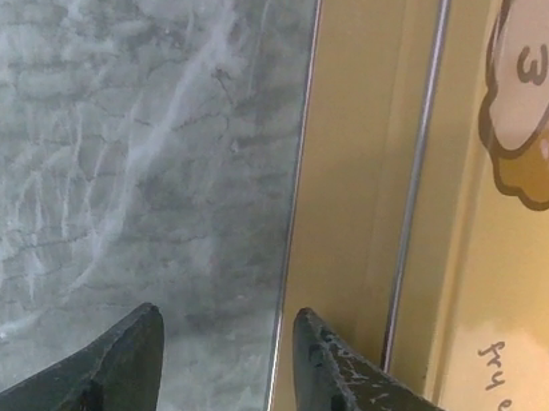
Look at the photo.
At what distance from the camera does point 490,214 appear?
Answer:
11.6 cm, roughly.
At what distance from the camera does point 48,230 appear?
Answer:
14.9 cm, roughly.
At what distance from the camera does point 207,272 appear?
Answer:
16.7 cm, roughly.
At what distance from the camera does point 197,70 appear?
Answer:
15.7 cm, roughly.
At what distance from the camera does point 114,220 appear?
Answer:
15.5 cm, roughly.
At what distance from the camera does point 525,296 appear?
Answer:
12.4 cm, roughly.
